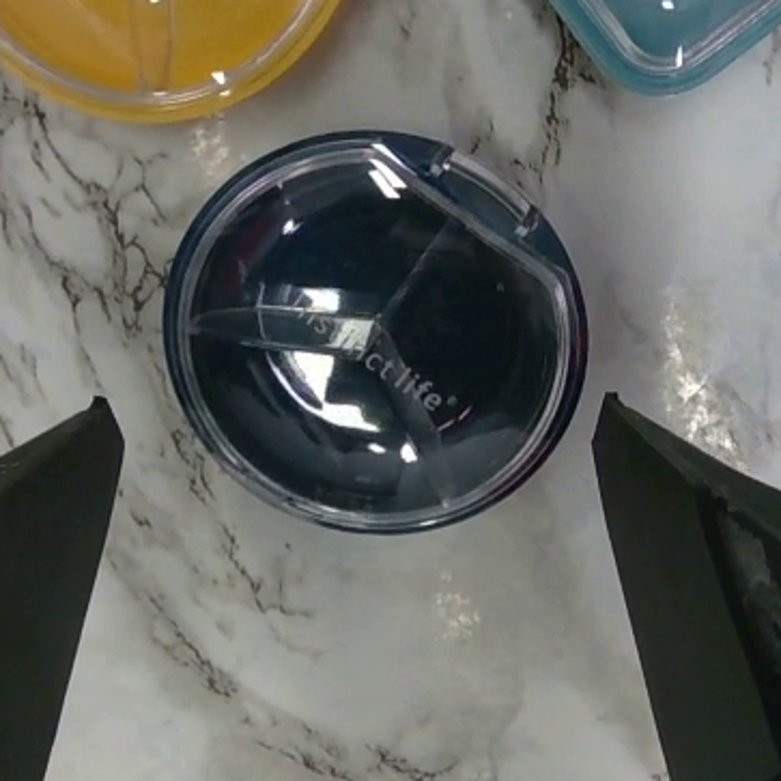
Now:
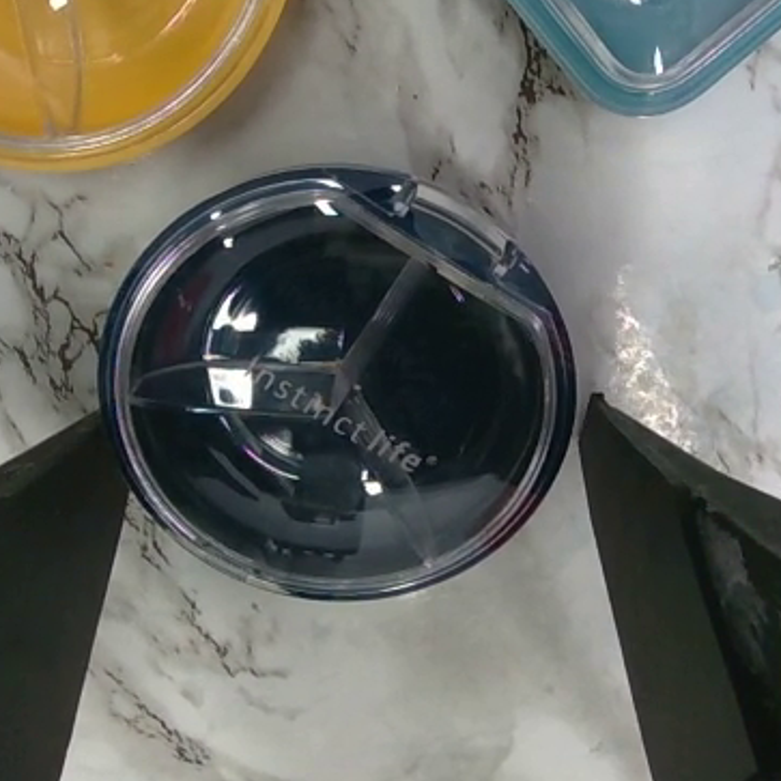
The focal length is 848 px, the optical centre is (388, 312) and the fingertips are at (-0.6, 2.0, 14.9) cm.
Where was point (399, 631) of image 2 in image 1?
[419, 580]
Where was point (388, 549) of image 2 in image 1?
[411, 488]
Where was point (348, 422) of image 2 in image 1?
[379, 358]
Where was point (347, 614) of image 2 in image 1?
[371, 558]
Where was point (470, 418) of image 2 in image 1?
[488, 365]
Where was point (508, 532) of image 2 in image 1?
[522, 477]
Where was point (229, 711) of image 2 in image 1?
[257, 646]
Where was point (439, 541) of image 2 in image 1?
[458, 484]
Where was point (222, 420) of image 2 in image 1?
[267, 356]
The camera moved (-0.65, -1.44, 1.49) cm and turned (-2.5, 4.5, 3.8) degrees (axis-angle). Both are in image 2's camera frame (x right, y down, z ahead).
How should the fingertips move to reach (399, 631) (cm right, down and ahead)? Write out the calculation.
Match in image 1: (419, 580)
Lens distortion: small
With the camera's turn undone = (419, 580) rotated by (2.5, -4.5, -3.8) degrees = (369, 539)
Disparity in y = 539 − 631 = -92 px
Pixels from centre = 539 − 312 = 227 px
Depth = (focal length × move down − pixels from centre × move ahead) ÷ disparity = (848 × (-1.44) − 227 × 1.49) ÷ (-92) = (-1221.12 − 338.23) ÷ (-92) = -1559.35 ÷ (-92) = 16.9 cm
Right of the camera = (x − centre x) × depth ÷ focal length = (399 − 388) × 16.9 ÷ 848 = 0.2 cm
Down from the camera = (y − centre y) × depth ÷ focal length = (631 − 312) × 16.9 ÷ 848 = 6.4 cm
Offset = (right, down, depth) − fingertips = (0.2, 6.4, 16.9) − (-0.6, 2.0, 14.9) = (0.8, 4.4, 2.0) cm
Between the fingers? no
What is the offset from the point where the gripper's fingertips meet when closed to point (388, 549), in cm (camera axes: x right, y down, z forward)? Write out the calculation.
Match in image 1: (411, 488)
Lens distortion: small
With the camera's turn undone = (411, 488) rotated by (2.5, -4.5, -3.8) degrees = (355, 450)
Disparity in y = 450 − 549 = -99 px
Pixels from centre = 450 − 312 = 138 px
Depth = (focal length × move down − pixels from centre × move ahead) ÷ disparity = (848 × (-1.44) − 138 × 1.49) ÷ (-99) = (-1221.12 − 205.62) ÷ (-99) = -1426.74 ÷ (-99) = 14.4 cm
Right of the camera = (x − centre x) × depth ÷ focal length = (388 − 388) × 14.4 ÷ 848 = 0.0 cm
Down from the camera = (y − centre y) × depth ÷ focal length = (549 − 312) × 14.4 ÷ 848 = 4.0 cm
Offset = (right, down, depth) − fingertips = (0.0, 4.0, 14.4) − (-0.6, 2.0, 14.9) = (0.6, 2.0, -0.5) cm
Between the fingers? yes
